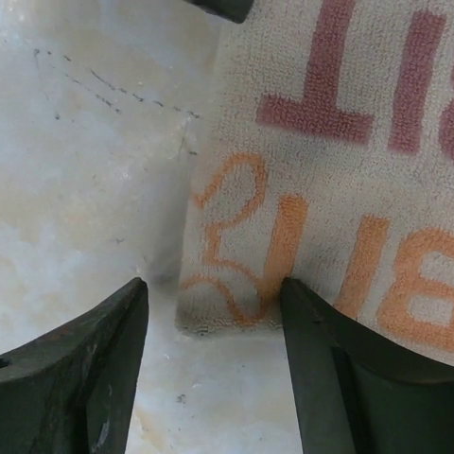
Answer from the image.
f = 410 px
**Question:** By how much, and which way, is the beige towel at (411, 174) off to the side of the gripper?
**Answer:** 6.3 cm to the right

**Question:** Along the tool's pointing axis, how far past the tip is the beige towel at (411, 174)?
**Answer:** 1.6 cm

